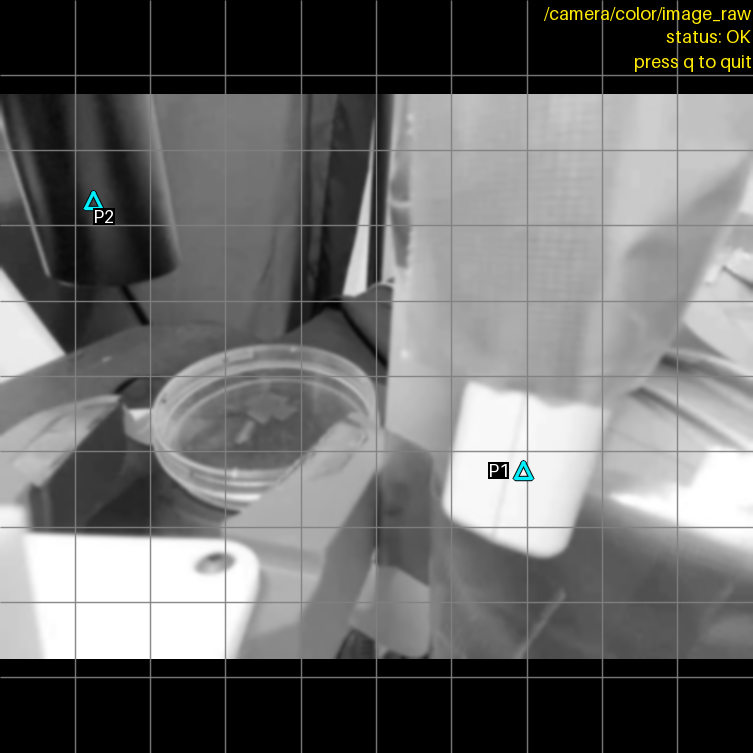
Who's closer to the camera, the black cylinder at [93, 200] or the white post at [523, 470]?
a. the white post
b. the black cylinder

a

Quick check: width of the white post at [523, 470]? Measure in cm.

2.1 cm

